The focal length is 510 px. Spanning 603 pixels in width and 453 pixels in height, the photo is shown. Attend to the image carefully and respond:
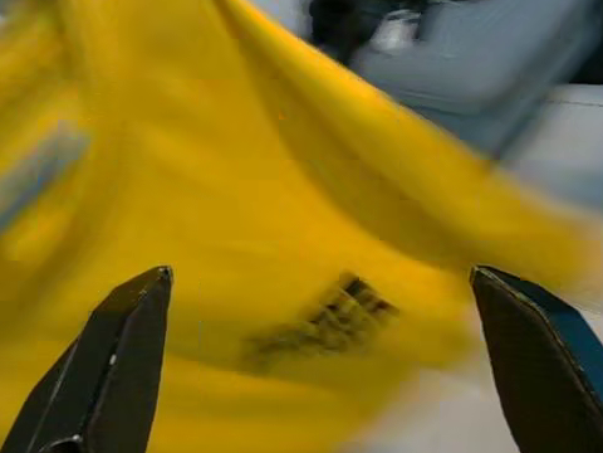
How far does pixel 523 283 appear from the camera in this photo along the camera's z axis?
0.326 feet

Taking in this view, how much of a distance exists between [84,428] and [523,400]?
0.240 ft

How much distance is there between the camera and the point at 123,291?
0.322 feet

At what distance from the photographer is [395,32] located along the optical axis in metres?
0.941

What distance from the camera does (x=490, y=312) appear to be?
107 millimetres

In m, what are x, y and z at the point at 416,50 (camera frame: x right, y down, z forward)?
(0.204, -0.314, 0.912)

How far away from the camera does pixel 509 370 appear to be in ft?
0.324

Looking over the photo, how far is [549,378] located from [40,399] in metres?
0.079

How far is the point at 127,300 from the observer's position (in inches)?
3.71

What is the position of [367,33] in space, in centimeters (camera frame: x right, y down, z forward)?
(12.1, -35.9, 94.3)

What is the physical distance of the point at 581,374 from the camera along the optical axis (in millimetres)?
79

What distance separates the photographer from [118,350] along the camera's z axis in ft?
0.270
